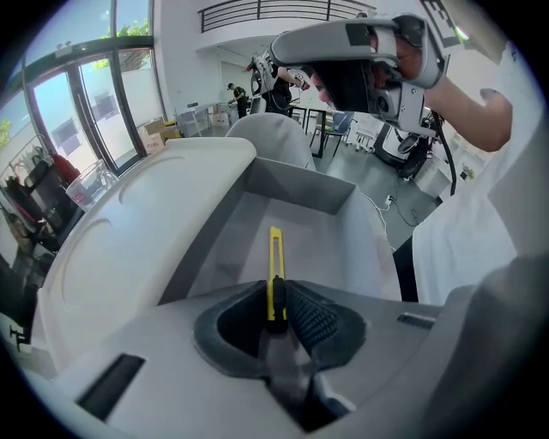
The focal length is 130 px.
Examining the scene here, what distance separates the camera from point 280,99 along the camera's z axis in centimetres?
104.3

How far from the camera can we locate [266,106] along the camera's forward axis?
1121 mm

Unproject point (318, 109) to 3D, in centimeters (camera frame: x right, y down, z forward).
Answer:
(53.3, -133.9, 125.2)

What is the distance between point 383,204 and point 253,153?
1.89 metres

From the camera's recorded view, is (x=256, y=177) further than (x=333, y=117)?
No

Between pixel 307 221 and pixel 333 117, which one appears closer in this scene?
pixel 307 221

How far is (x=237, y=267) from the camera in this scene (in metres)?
0.12

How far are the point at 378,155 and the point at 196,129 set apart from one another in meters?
4.53

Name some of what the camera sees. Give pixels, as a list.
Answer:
- slim yellow utility knife (275,256)

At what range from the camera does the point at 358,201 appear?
126mm

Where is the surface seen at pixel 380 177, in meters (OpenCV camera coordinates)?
(1.812, -0.727, 1.808)

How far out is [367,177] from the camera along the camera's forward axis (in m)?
1.74

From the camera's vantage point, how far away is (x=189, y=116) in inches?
82.77

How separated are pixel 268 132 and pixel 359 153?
2.94 metres

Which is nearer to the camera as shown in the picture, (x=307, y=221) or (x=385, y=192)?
(x=307, y=221)

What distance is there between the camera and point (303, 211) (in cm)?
17.1

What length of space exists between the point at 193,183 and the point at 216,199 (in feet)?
0.10

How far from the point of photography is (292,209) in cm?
17.1
